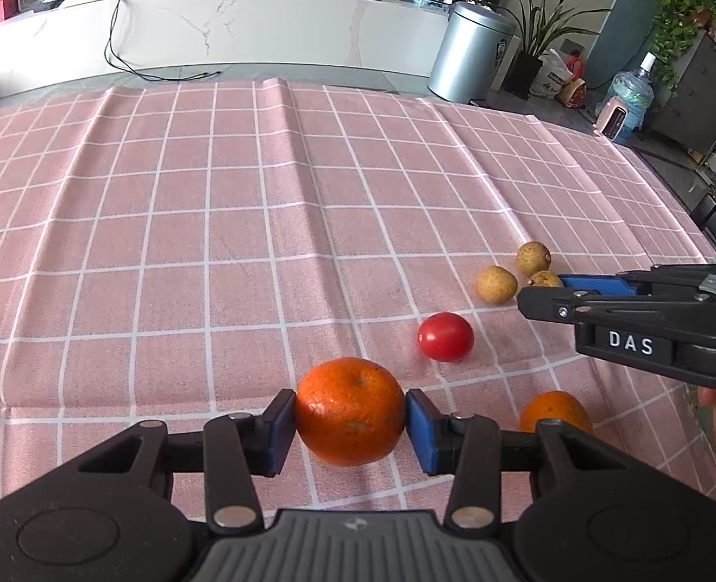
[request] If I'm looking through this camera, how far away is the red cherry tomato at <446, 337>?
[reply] 206 millimetres
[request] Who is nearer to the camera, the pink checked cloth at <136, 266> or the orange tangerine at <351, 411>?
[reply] The orange tangerine
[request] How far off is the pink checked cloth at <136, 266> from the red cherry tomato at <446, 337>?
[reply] 179 millimetres
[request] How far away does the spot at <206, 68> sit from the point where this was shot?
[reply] 1263 millimetres
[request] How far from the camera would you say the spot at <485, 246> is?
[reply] 290 millimetres
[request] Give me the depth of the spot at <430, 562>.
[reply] 49 millimetres
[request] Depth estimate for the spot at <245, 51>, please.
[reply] 1295 millimetres
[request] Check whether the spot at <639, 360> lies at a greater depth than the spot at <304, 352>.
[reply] No
